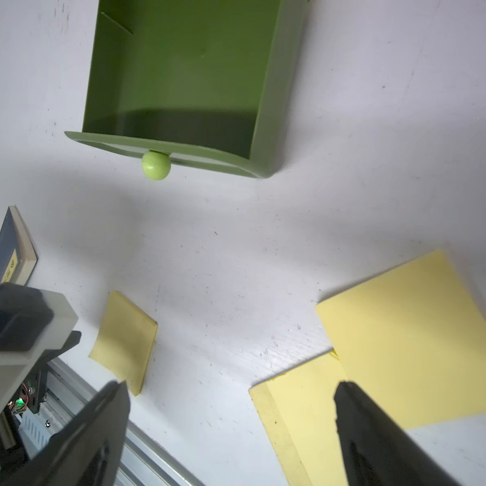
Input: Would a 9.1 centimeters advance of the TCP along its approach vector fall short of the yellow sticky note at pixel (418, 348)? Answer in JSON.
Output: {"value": false}
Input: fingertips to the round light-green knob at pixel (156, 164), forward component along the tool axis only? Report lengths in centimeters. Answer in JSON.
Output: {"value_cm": 15.6}
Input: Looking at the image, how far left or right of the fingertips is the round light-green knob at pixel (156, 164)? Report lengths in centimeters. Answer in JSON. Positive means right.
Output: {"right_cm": -5.6}
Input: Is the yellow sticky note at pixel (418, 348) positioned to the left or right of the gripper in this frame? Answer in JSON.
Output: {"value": "right"}
